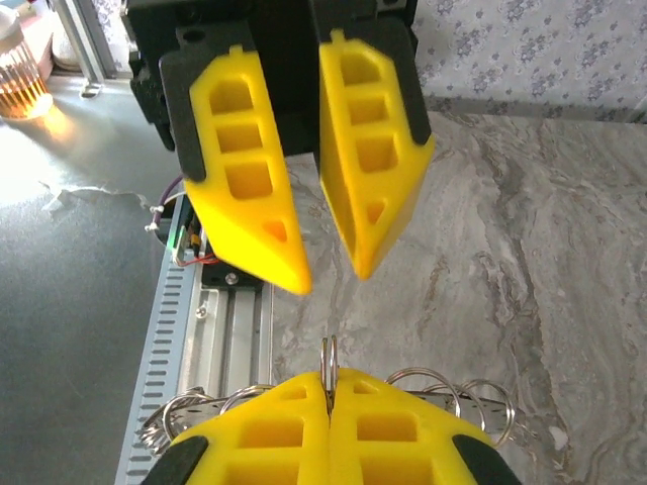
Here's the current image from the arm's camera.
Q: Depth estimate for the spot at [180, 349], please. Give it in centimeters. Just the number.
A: 40.8
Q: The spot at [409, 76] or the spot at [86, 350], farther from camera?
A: spot at [86, 350]
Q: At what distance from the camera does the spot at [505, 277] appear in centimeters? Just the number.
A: 50.1
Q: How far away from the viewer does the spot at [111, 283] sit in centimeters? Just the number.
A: 44.2
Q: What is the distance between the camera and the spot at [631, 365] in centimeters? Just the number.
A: 44.8
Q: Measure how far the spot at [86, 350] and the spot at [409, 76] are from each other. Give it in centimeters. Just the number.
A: 42.1
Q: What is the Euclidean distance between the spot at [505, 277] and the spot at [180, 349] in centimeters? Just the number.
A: 39.8
